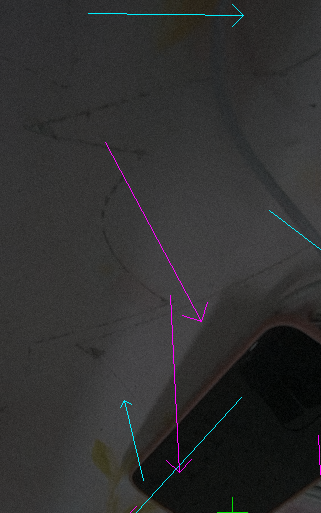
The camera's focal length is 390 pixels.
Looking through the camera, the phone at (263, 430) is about 7.1 in away.
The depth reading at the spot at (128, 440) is 8.9 in.
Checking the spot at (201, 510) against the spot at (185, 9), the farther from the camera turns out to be the spot at (201, 510).
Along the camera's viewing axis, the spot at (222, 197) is 7.3 in out.
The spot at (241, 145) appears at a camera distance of 7.0 in.
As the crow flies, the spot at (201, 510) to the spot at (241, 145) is 7.9 in.
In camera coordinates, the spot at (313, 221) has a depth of 7.1 in.
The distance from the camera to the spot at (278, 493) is 7.4 in.
